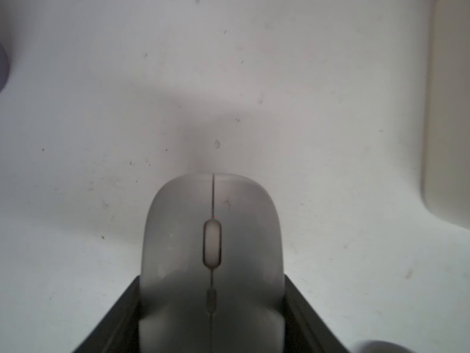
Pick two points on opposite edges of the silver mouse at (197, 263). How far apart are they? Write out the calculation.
Physical size ≈ 4.8 cm
Edge pixels: (141, 263), (282, 263)
Size in pixels = 282 − 141 = 141 px
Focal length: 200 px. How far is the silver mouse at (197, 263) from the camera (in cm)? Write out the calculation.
Distance from the camera = focal length × physical size ÷ size in pixels = 200 × 4.8 ÷ 141 = 6.8 cm
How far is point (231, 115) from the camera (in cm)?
15.3
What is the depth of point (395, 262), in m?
0.15
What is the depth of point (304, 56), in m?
0.16
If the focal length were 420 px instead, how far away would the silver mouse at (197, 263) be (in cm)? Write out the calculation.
Distance from the camera = focal length × physical size ÷ size in pixels = 420 × 4.8 ÷ 141 = 14.3 cm
